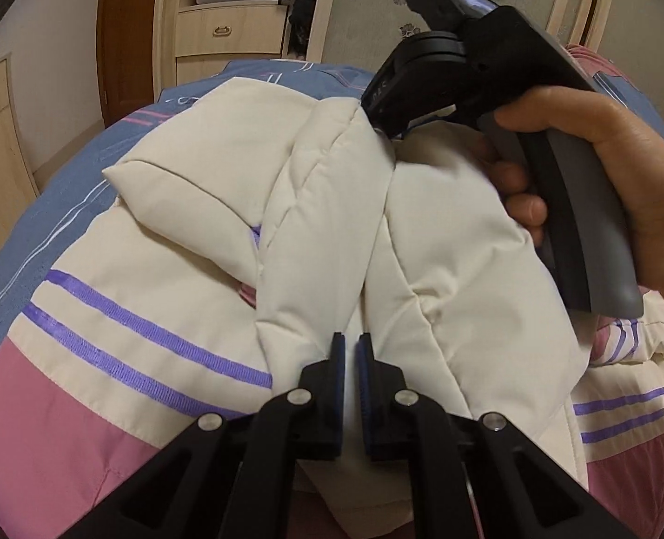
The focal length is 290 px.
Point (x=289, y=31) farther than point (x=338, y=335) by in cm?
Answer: 62.3
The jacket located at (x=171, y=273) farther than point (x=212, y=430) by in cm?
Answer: 5.5
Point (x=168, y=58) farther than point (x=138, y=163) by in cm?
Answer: 63.6
